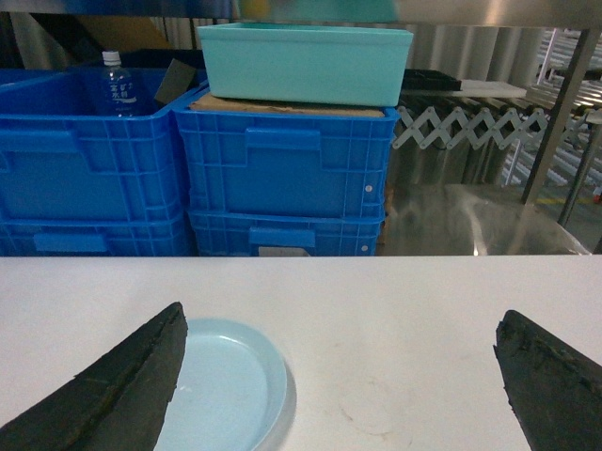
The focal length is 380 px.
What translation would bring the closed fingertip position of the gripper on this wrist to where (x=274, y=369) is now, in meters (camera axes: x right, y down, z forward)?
(-0.040, 0.116, 0.286)

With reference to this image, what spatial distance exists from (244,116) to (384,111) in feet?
0.701

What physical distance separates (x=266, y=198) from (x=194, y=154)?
0.123m

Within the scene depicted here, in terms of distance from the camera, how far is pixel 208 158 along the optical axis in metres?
0.547

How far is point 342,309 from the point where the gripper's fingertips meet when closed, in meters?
0.391

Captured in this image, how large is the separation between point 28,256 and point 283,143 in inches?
17.20

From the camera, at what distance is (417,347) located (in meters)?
0.429

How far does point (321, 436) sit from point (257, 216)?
0.342 metres

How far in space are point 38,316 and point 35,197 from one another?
0.594 feet

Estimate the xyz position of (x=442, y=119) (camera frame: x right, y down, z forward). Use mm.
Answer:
(504, -424, 1368)

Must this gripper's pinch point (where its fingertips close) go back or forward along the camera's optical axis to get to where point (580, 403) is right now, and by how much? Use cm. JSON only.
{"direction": "back", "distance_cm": 2.9}

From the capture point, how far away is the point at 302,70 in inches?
21.99

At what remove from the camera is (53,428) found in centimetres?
6.1

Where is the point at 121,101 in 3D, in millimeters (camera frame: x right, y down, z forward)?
(-377, -276, 773)

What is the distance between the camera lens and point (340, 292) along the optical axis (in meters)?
0.512

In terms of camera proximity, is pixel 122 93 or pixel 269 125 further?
pixel 122 93

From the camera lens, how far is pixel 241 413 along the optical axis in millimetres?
346

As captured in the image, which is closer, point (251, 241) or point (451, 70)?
point (251, 241)

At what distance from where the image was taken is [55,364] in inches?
15.67

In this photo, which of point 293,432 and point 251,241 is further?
point 251,241

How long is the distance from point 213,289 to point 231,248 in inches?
4.93

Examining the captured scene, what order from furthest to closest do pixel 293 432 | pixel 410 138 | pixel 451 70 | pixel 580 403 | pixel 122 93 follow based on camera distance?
pixel 451 70, pixel 410 138, pixel 122 93, pixel 293 432, pixel 580 403

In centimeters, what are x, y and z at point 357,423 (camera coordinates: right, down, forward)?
(4.9, 17.3, 34.4)

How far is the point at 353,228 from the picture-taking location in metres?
0.597

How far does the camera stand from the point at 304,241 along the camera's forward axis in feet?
1.955

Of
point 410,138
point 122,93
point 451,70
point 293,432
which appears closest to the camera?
point 293,432

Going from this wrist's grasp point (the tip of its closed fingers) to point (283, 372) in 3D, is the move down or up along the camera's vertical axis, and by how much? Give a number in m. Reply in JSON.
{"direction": "down", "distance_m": 0.117}
